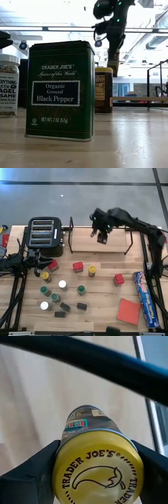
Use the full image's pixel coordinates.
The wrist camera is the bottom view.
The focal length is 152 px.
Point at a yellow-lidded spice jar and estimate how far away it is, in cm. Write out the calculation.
Position in the image: (98, 462)
Opposite edges: (56, 454), (138, 454)
Span in pixels = 138 - 56 = 82 px
Actual span ≈ 4.3 cm
Distance = focal length × actual span / span in pixels = 152 × 4.3 / 82 = 8.0 cm
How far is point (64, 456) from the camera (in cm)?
7.7
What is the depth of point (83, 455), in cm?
7.6
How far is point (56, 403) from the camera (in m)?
0.249
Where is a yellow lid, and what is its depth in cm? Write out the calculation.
Position in the image: (64, 464)
Opposite edges: (54, 467), (142, 467)
Span in pixels = 142 - 54 = 88 px
Actual span ≈ 4.5 cm
Distance = focal length × actual span / span in pixels = 152 × 4.5 / 88 = 7.8 cm
